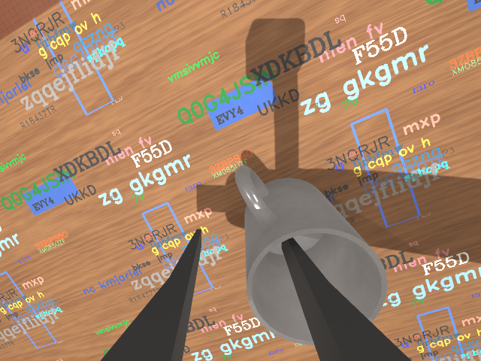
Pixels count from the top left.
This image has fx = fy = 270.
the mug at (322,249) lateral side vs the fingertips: right
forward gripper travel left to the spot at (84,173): 8.4 cm
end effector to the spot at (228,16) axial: 7.8 cm
